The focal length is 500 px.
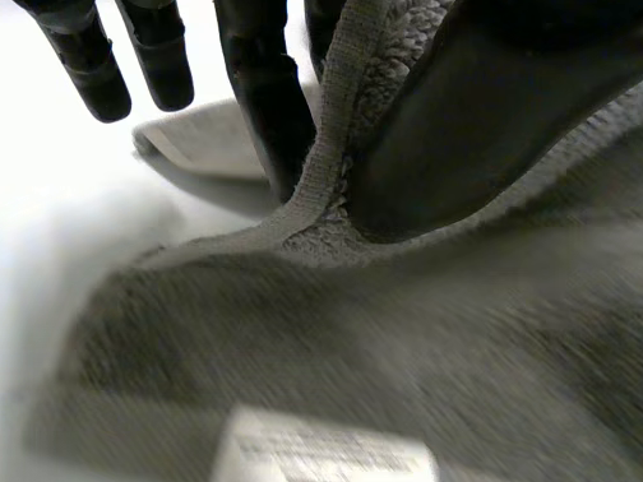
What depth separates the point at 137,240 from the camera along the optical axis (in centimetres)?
19.8

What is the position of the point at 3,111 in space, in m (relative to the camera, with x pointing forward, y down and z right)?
(0.280, -0.072, -0.178)

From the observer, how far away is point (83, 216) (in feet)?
0.686

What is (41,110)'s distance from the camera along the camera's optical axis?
11.11 inches

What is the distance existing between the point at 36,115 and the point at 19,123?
1.1 cm

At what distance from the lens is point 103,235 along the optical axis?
0.657ft

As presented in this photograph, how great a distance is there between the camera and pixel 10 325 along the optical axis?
165mm

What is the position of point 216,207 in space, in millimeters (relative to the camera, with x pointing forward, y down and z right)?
(217, -14, -45)

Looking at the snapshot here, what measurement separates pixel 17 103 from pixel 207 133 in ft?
0.412

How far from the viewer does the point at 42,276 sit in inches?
7.16

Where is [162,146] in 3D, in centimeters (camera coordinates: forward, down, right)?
(24.2, -4.6, -7.6)

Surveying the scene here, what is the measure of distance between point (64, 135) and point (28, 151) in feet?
0.068

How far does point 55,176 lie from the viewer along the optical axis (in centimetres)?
23.1

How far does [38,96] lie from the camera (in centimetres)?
29.7

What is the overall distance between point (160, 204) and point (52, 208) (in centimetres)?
4.5

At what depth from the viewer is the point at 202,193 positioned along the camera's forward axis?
0.223m
